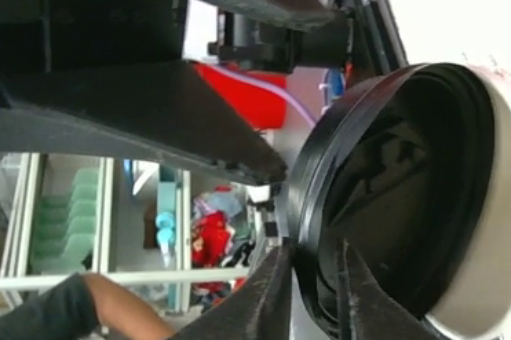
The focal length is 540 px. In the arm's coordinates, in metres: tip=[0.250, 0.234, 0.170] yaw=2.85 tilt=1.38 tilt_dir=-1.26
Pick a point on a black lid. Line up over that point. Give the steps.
Black lid: pixel (390, 175)
Spot straight below the gripper: (331, 255)
Error right in the picture ~ -0.004 m
Error up in the picture ~ 0.023 m
Picture right, in the arm's axes = (cos(yaw), sin(yaw)) = (cos(2.85), sin(2.85)) = (-0.958, 0.287)
Picture up, in the arm's axes = (-sin(yaw), cos(yaw)) = (-0.287, -0.958)
Move = error right * picture right + error up * picture up = -0.004 * (-0.958, 0.287) + 0.023 * (-0.287, -0.958) = (-0.003, -0.023) m
New position = tip + move = (0.250, 0.234) + (-0.003, -0.023) = (0.247, 0.211) m
Length of the move = sqrt((-0.003)**2 + (-0.023)**2) = 0.023 m
Lined up already (within 0.02 m)? 0.023 >= 0.02, so no
